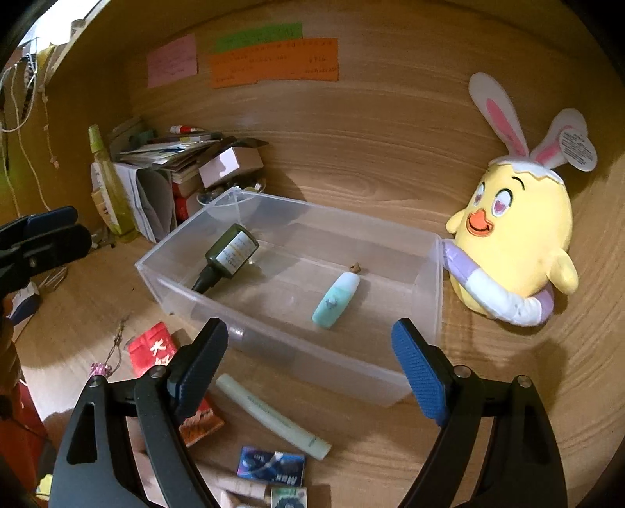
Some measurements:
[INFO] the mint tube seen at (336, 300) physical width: 1 in.
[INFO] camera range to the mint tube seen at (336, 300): 9 in.
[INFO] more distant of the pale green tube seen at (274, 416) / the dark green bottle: The dark green bottle.
